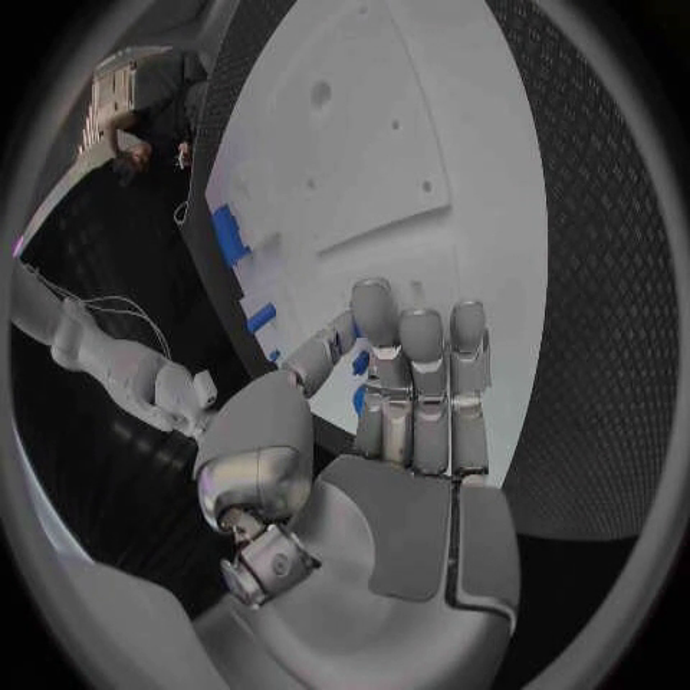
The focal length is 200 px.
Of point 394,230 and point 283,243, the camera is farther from point 283,243.
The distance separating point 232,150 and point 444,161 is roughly 22 cm.
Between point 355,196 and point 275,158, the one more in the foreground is point 355,196.
